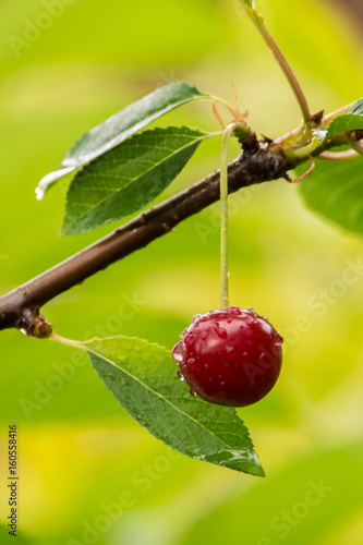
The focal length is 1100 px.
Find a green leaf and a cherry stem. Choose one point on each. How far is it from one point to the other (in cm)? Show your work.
Green leaf: pixel (170, 403), depth: about 21.3 cm
Cherry stem: pixel (224, 219), depth: about 20.1 cm
Offset across the image: about 3.7 cm
Depth offset = 21.3 - 20.1 = 1.2 cm
Straight-line distance = sqrt(offset across the image^2 + depth offset^2) = sqrt(3.7^2 + 1.2^2) = 3.9 cm
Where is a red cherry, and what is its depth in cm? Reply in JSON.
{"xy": [229, 356], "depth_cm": 19.2}
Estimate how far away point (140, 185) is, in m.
0.223
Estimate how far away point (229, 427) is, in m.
0.207
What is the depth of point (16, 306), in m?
0.221
